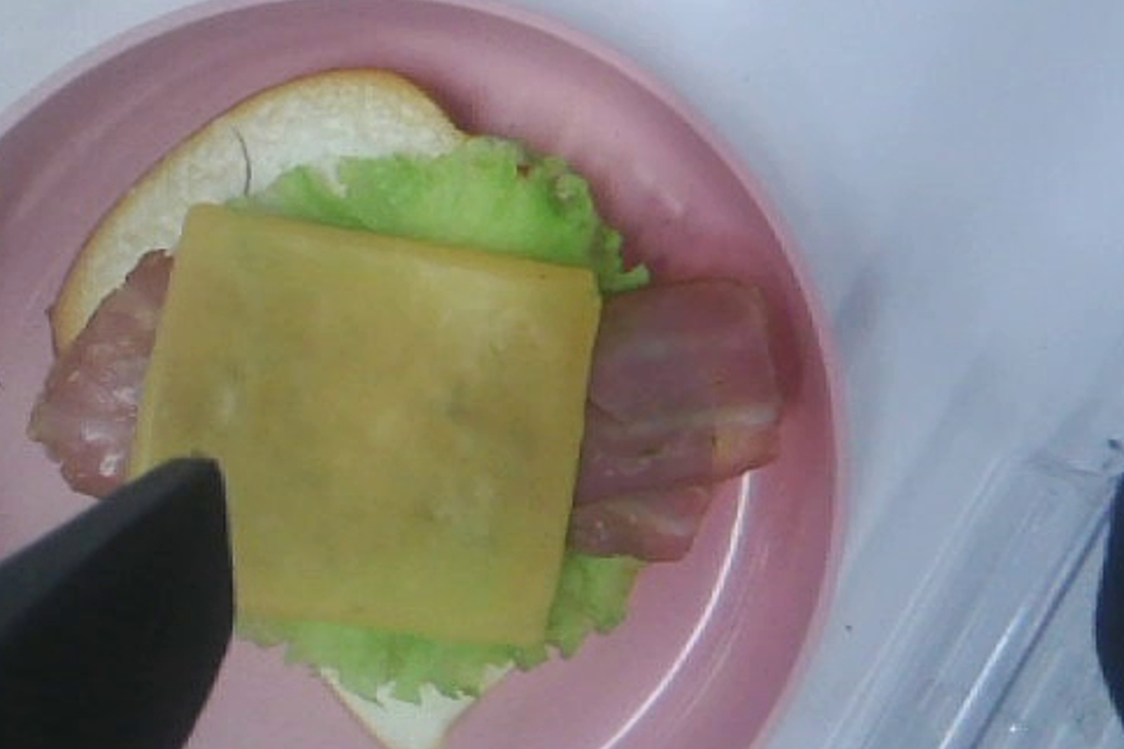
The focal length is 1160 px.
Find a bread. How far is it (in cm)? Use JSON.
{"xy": [326, 117], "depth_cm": 24.6}
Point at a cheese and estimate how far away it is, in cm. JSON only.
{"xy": [382, 389], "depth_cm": 23.9}
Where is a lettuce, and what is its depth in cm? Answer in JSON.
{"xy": [485, 196], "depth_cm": 24.8}
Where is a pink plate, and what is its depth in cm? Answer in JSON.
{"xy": [610, 745], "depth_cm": 27.4}
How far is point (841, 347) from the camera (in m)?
0.289
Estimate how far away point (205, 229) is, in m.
0.234
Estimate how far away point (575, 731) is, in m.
0.275
